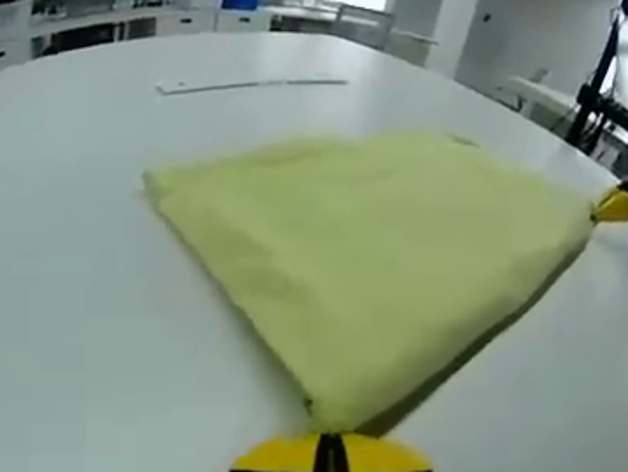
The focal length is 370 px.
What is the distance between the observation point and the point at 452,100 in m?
0.65

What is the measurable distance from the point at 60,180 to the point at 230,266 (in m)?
0.18

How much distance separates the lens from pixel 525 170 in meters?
0.40

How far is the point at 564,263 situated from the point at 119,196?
1.135 feet

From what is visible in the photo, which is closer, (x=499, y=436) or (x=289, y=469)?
(x=289, y=469)

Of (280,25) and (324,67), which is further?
(280,25)

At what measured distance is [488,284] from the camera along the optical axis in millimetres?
193

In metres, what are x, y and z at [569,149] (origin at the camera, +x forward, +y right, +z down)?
(0.628, 0.532, -0.201)

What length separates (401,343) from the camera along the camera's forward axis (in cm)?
14.7

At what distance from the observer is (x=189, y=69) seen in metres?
0.54

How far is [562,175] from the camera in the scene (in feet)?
1.47

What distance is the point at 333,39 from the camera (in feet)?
3.62

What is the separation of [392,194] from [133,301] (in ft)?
0.63

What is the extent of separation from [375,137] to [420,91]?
353mm

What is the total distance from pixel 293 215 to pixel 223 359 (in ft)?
0.35

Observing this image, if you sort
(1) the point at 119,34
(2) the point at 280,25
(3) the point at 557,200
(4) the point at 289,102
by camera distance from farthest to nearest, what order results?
(2) the point at 280,25 → (1) the point at 119,34 → (4) the point at 289,102 → (3) the point at 557,200

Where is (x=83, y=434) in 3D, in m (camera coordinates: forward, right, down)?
(0.105, -0.090, 0.072)

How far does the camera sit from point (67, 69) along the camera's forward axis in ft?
1.81

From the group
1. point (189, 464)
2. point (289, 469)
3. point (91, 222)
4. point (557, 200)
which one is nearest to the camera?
point (289, 469)

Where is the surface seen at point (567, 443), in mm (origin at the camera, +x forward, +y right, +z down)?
(127, 125, 98)

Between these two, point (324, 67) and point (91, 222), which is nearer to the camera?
point (91, 222)

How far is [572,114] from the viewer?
166.8cm

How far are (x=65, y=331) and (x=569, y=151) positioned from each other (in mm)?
822
